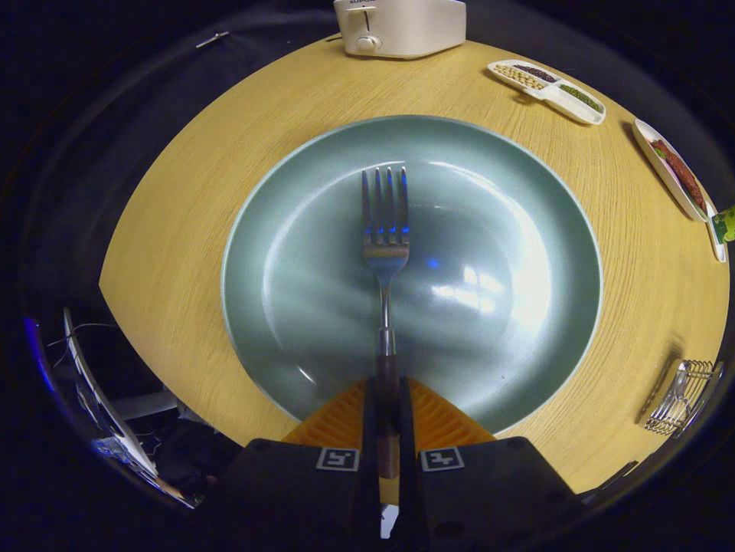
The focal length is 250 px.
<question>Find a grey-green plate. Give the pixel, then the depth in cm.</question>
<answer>292,231, 16 cm</answer>
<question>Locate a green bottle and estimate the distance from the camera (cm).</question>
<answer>not found</answer>
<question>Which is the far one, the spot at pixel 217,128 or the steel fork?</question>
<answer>spot at pixel 217,128</answer>
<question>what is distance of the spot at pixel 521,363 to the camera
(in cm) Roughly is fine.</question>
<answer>12</answer>
